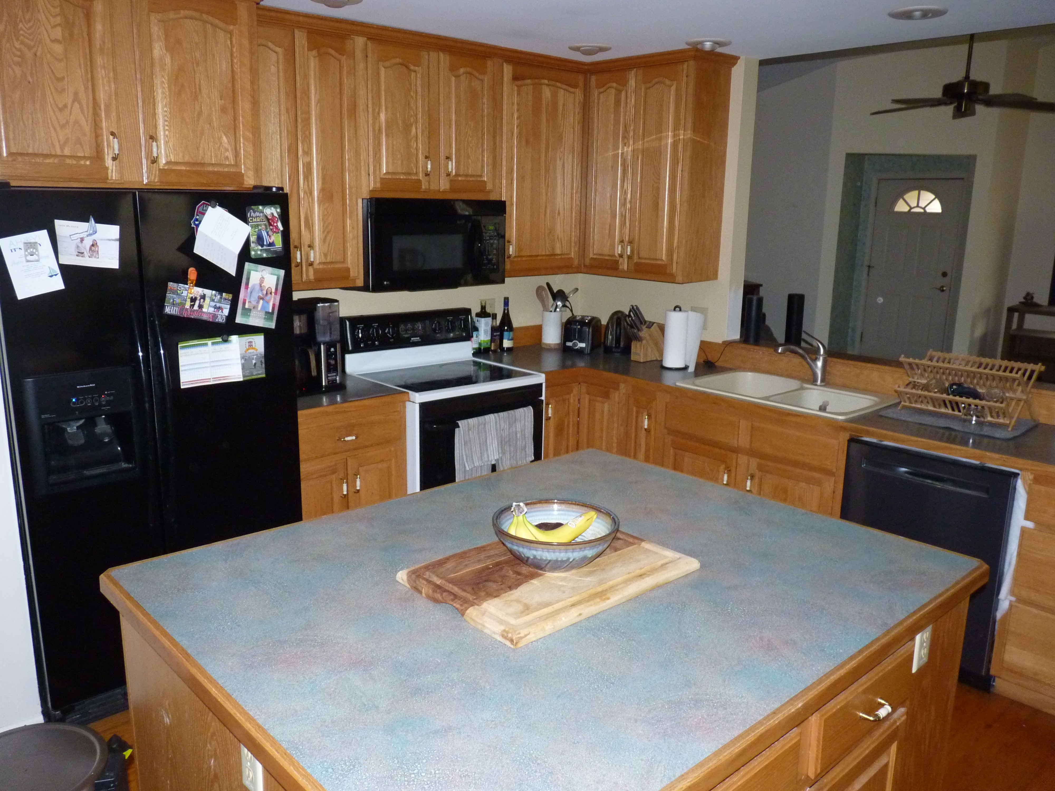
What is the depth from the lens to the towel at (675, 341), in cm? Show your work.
Opposite edges: (677, 305), (674, 369)
Physical size across the line of sight: about 33.0 cm
Size in pixels = sqrt((677 - 674)^2 + (369 - 305)^2) = 64 px
Focal length: about 820 px
Depth = focal length * physical size / size in pixels = 820 * 33.0 / 64 = 422.8 cm
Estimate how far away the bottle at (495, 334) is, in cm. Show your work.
Opposite edges: (495, 313), (495, 351)
Physical size across the line of sight: about 21.3 cm
Size in pixels = 351 - 313 = 38 px
Depth = focal length * physical size / size in pixels = 820 * 21.3 / 38 = 459.6 cm
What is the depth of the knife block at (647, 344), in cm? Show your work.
Opposite edges: (652, 322), (652, 360)
Physical size across the line of sight: about 20.6 cm
Size in pixels = 360 - 322 = 38 px
Depth = focal length * physical size / size in pixels = 820 * 20.6 / 38 = 444.5 cm
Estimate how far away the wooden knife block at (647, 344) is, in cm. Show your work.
Opposite edges: (651, 323), (651, 360)
Physical size across the line of sight: about 20.4 cm
Size in pixels = 360 - 323 = 37 px
Depth = focal length * physical size / size in pixels = 820 * 20.4 / 37 = 452.1 cm
